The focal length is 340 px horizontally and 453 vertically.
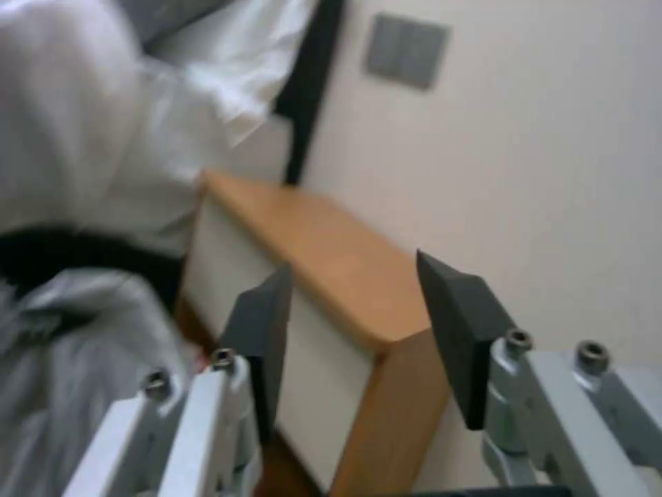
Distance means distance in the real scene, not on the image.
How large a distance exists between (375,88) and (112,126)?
50.9 centimetres

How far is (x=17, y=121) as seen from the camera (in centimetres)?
35.4

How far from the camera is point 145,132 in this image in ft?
1.690

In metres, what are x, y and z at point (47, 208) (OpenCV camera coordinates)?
(-0.360, -0.038, 0.421)

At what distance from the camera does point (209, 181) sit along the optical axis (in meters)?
0.558

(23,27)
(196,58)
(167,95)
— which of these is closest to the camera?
(23,27)

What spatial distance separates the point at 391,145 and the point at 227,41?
361 mm

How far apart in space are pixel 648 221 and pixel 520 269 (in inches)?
6.44

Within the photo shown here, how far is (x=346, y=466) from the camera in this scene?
1.228 ft

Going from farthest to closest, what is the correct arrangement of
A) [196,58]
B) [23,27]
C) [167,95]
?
[196,58] > [167,95] > [23,27]

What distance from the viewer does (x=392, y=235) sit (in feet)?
2.281

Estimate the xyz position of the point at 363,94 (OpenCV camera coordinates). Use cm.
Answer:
(7.2, -25.9, 74.7)

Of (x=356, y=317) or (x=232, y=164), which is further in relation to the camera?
(x=232, y=164)

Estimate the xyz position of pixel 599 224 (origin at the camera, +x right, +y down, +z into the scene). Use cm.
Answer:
(39.1, -2.7, 48.5)

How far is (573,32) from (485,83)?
12.9 centimetres

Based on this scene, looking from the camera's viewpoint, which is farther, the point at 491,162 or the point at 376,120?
the point at 376,120

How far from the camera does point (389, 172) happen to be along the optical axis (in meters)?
0.705

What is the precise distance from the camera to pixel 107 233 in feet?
1.779

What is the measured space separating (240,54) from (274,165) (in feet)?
0.570

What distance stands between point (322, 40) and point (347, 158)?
0.658ft

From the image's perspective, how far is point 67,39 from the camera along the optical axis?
32.6 cm

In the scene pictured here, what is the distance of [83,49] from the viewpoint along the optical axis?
0.335 metres

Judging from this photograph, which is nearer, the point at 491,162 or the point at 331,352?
the point at 331,352
